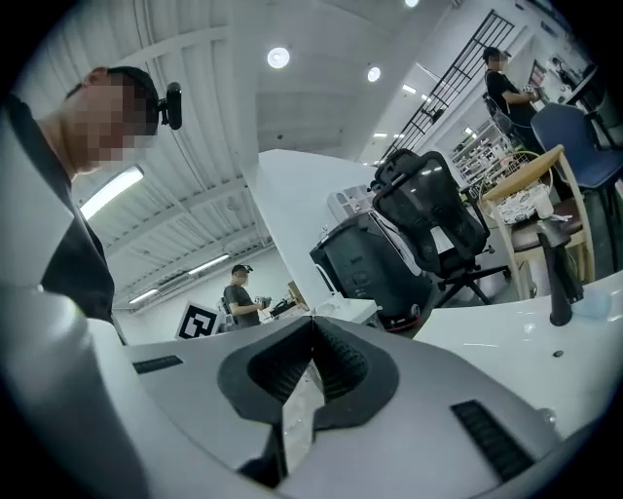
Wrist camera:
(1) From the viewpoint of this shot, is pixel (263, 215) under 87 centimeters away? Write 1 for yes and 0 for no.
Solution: 0
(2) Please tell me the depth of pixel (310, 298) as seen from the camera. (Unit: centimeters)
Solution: 138.3 centimeters or so.
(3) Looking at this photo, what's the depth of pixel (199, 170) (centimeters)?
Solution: 152.9 centimeters or so.
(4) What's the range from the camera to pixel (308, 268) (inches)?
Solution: Maybe 57.3 inches.
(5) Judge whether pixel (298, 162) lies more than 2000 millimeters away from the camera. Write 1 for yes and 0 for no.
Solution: 1
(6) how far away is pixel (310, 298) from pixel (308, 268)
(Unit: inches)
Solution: Estimated: 11.7 inches.
